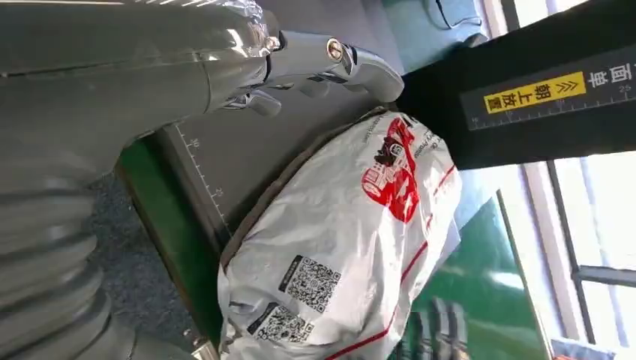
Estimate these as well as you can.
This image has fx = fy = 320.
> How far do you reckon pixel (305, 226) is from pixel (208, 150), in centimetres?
Roughly 10.8 cm in a straight line.
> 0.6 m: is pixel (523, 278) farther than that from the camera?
Yes
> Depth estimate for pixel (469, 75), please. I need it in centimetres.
Close to 37.0 cm.
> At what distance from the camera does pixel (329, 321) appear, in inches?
Roughly 10.0 in from the viewpoint.
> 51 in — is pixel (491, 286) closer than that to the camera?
Yes
